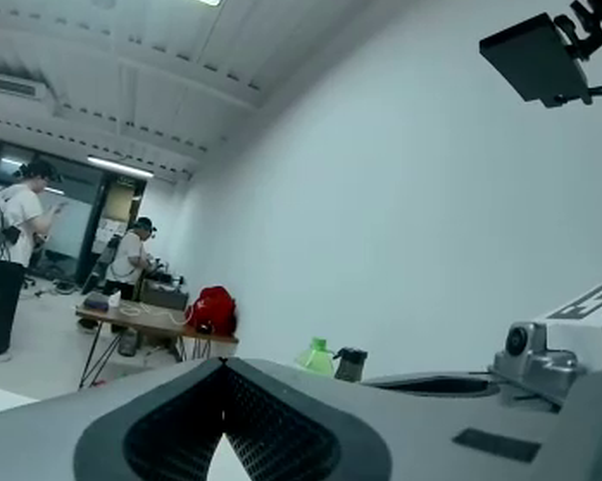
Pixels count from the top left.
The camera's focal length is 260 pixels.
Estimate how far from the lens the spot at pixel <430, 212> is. 861 mm.
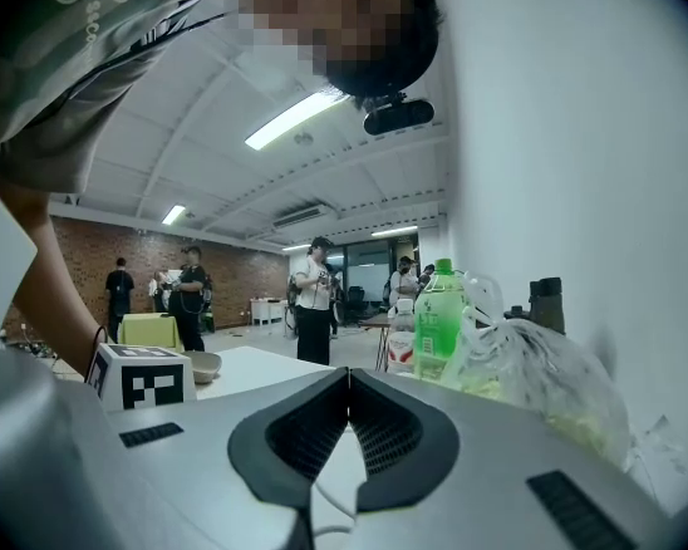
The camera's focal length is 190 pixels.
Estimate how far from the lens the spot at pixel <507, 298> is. 831 mm.
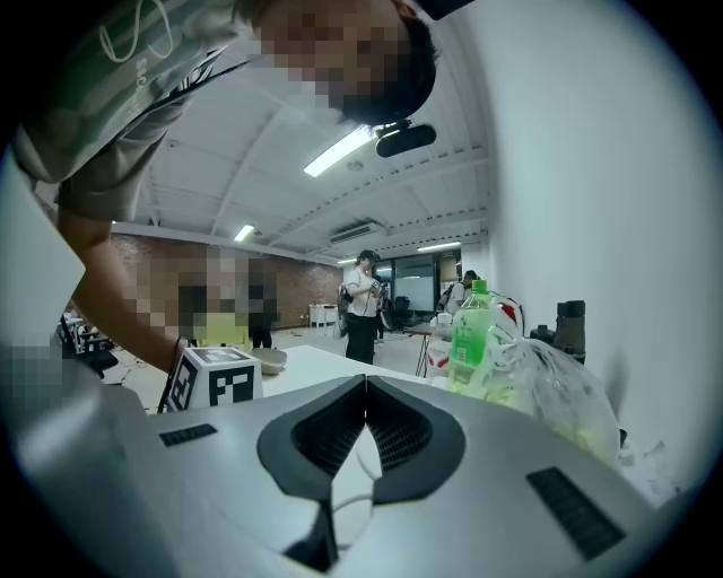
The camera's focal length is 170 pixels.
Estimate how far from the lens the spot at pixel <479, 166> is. 1904 mm.
